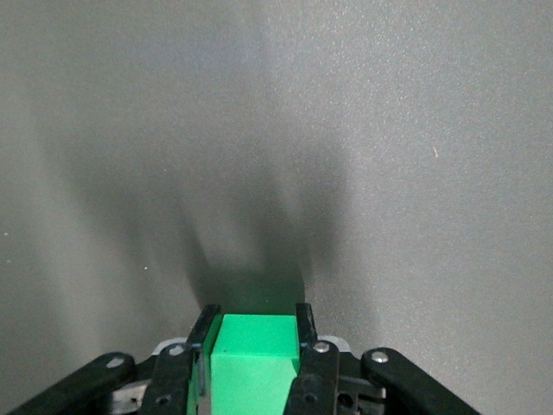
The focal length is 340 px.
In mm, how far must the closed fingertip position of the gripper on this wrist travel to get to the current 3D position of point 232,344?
37

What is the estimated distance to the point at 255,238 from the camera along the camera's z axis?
156mm

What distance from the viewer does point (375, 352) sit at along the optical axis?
11.1 centimetres

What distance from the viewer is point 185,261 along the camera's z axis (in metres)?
0.16

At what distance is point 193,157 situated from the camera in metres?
0.15

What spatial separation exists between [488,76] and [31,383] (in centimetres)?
26.7

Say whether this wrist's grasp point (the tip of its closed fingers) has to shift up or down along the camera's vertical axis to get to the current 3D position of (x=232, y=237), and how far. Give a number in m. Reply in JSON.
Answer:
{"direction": "up", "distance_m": 0.050}

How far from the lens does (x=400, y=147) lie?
14.5cm

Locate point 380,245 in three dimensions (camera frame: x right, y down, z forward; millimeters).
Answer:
(46, 15, 153)

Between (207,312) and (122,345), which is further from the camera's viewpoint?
(122,345)

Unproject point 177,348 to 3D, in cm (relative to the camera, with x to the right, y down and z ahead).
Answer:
(-3.6, 4.8, 11.7)

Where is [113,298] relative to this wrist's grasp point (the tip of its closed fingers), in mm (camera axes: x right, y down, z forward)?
(-72, -19, 2)

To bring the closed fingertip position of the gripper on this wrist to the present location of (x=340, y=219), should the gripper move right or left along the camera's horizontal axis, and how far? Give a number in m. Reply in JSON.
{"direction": "right", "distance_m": 0.038}

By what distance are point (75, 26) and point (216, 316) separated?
14.2cm

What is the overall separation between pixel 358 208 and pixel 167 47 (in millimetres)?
110

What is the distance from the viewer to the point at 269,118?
0.15 m

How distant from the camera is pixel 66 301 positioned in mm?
168

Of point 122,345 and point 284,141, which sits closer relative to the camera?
point 284,141

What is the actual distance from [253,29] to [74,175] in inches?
4.17

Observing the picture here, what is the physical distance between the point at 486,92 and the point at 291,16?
0.288 ft

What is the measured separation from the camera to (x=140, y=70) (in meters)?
0.15

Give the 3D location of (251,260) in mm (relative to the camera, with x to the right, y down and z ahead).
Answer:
(-13, 23, 158)

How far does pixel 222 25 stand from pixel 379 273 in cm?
13.0

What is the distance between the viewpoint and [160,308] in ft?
0.54
